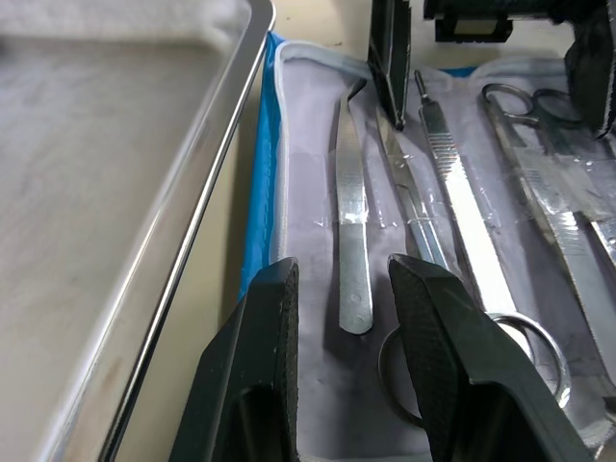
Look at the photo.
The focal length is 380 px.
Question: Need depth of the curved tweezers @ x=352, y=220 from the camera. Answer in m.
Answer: 0.12

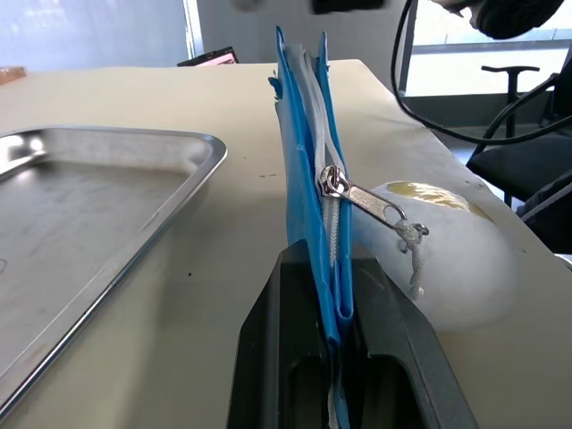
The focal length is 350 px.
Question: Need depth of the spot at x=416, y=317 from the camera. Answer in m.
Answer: 0.06

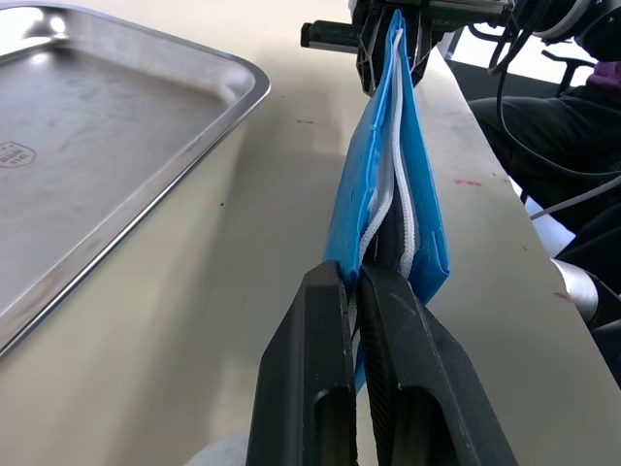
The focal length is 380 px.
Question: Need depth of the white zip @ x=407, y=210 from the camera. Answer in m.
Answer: 0.10

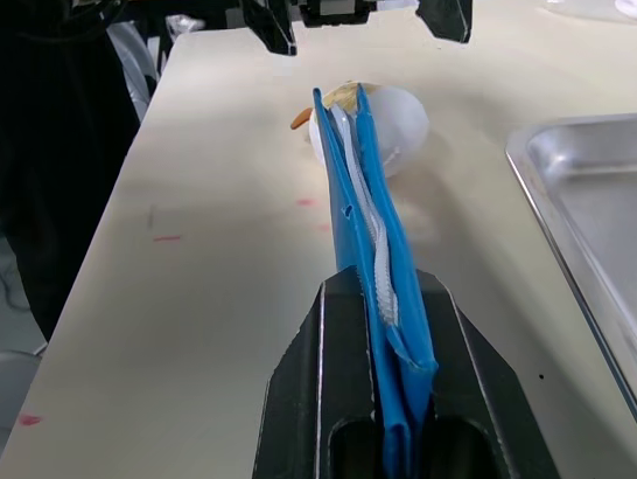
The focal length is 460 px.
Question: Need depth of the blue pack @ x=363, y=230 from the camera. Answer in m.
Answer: 0.09

